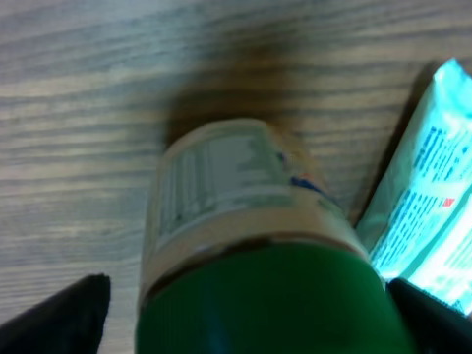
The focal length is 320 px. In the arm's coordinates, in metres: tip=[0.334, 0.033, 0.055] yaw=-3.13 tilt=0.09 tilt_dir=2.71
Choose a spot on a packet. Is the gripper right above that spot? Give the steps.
Packet: pixel (468, 201)
Going straight down, the gripper lands at: (237, 192)
Error right in the picture: about 0.092 m
Error up in the picture: about 0.008 m (as if seen from straight overhead; perspective puts the point's pixel below the landing spot)
Picture right, in the arm's axes = (cos(yaw), sin(yaw)) = (cos(-3.13), sin(-3.13)) = (-1.000, -0.012)
Picture up, in the arm's axes = (-sin(yaw), cos(yaw)) = (0.012, -1.000)
Move = error right * picture right + error up * picture up = 0.092 * (-1.000, -0.012) + 0.008 * (0.012, -1.000) = (-0.092, -0.009) m
Target = tip + move = (0.334, 0.033) + (-0.092, -0.009) = (0.242, 0.024) m
Length of the move = sqrt((-0.092)^2 + (-0.009)^2) = 0.092 m
Lined up (within 0.02 m)? 0.092 >= 0.02, so no
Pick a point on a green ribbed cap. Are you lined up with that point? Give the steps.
Green ribbed cap: pixel (288, 298)
Going straight down, the gripper lands at: (237, 192)
Error right in the picture: about 0.006 m
Error up in the picture: about 0.024 m (as if seen from straight overhead; perspective puts the point's pixel below the landing spot)
Picture right, in the arm's axes = (cos(yaw), sin(yaw)) = (cos(-3.13), sin(-3.13)) = (-1.000, -0.012)
Picture up, in the arm's axes = (-sin(yaw), cos(yaw)) = (0.012, -1.000)
Move = error right * picture right + error up * picture up = 0.006 * (-1.000, -0.012) + 0.024 * (0.012, -1.000) = (-0.006, -0.024) m
Target = tip + move = (0.334, 0.033) + (-0.006, -0.024) = (0.328, 0.009) m
Length of the move = sqrt((-0.006)^2 + (-0.024)^2) = 0.025 m
Lined up (within 0.02 m)? 0.025 >= 0.02, so no
